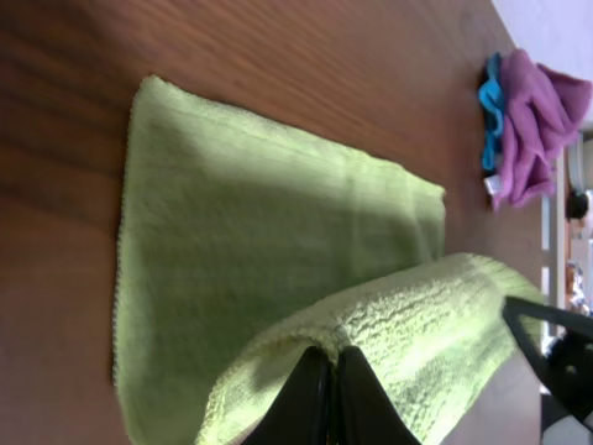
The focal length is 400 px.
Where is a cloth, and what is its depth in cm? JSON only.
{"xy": [546, 97], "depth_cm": 49.7}
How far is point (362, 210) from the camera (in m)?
0.283
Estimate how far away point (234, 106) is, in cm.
19.0
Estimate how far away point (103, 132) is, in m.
0.142
